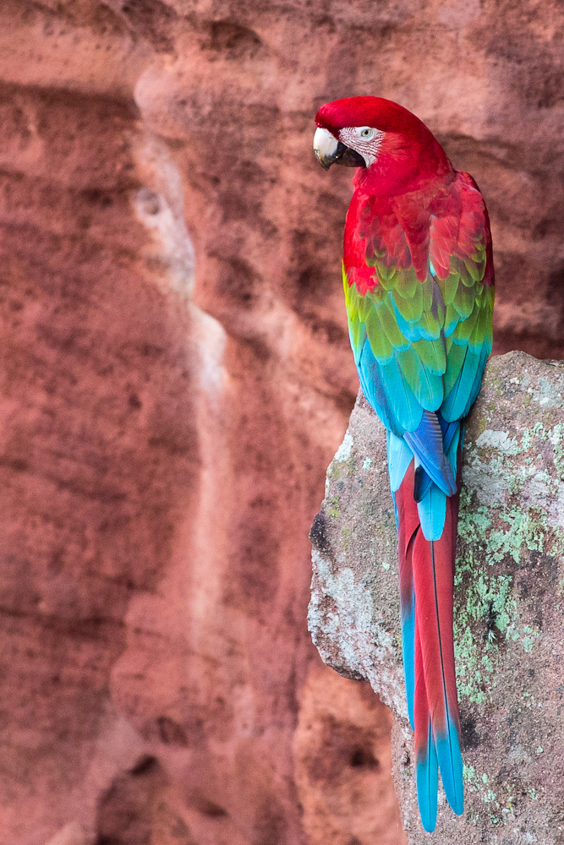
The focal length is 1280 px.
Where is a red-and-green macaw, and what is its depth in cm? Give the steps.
Pixel: (415, 376)
Edge pixels: (390, 102), (430, 827)
Apparent size = √((430 − 390)² + (827 − 102)²) = 726 px
Physical size ≈ 86.0 cm
Depth = focal length × physical size ÷ apparent size = 1280 × 86.0 ÷ 726 = 151.6 cm
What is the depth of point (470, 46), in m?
1.86
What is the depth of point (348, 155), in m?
1.56
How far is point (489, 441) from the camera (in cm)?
149.8
